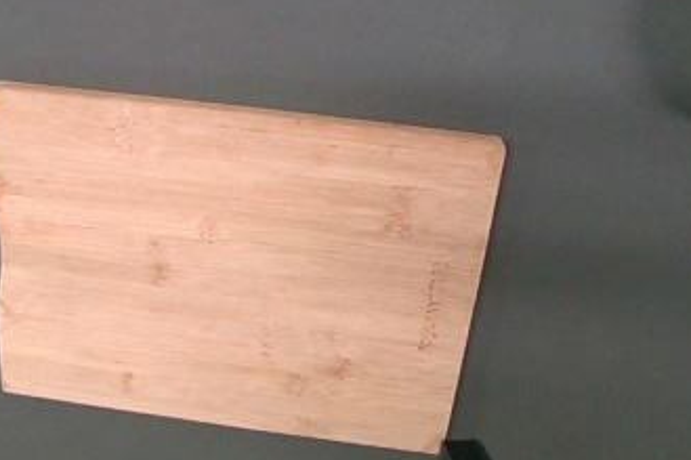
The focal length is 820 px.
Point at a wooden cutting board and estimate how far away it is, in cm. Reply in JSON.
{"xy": [238, 267], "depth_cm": 55.0}
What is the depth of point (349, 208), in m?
0.524
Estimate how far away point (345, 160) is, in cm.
51.4
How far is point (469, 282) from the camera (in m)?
0.533
